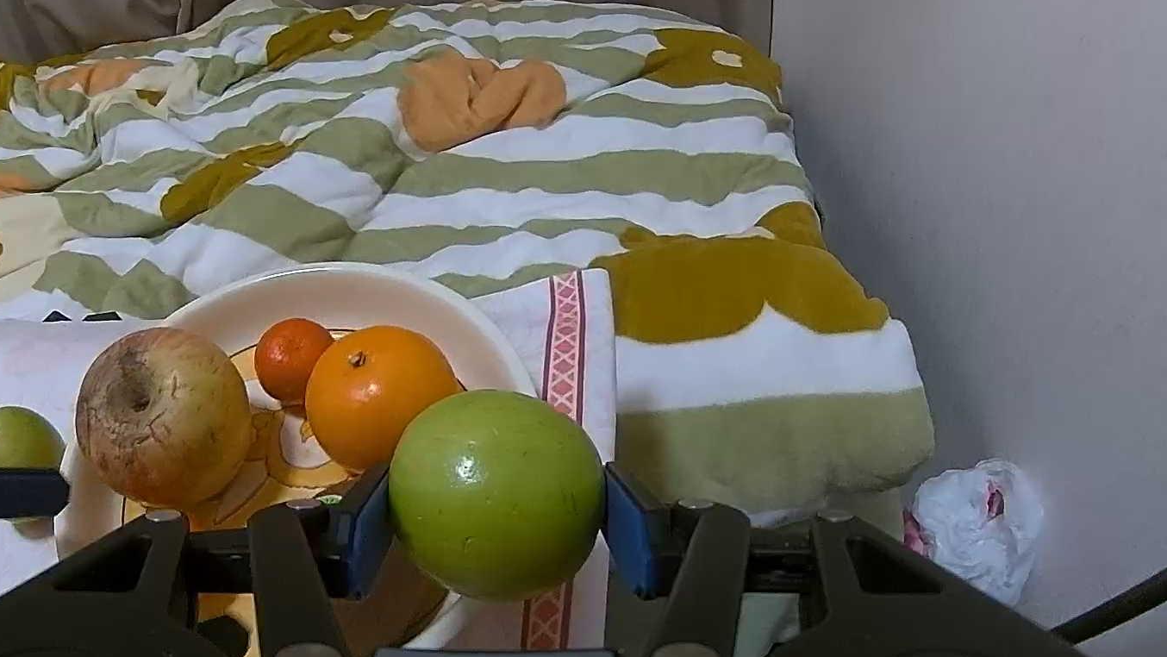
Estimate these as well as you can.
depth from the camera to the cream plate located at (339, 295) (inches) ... 11.5
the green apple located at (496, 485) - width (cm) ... 4.2
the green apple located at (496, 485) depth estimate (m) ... 0.116
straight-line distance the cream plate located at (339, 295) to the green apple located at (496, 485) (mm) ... 196
